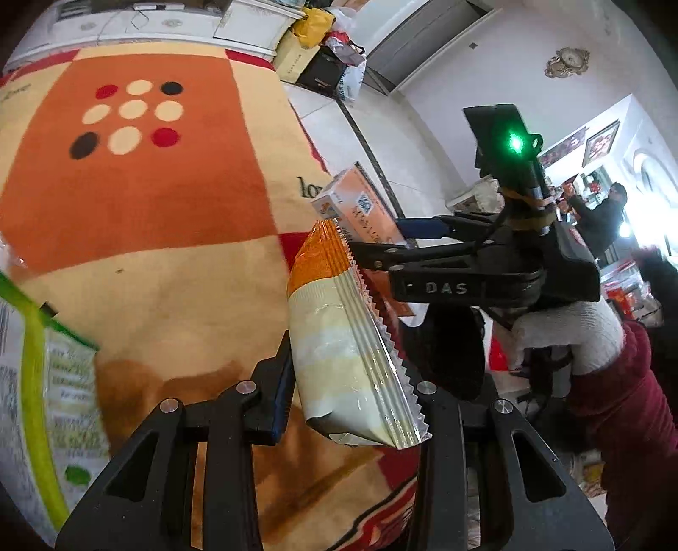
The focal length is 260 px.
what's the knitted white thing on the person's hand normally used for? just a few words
protecting the hand
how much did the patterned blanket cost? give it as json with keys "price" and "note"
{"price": null, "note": "can't tell the price from the photo"}
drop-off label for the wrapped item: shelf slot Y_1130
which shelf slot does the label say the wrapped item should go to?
the label says it should go to shelf slot Y_1130.
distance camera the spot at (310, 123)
49.7 in
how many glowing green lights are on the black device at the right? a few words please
just one
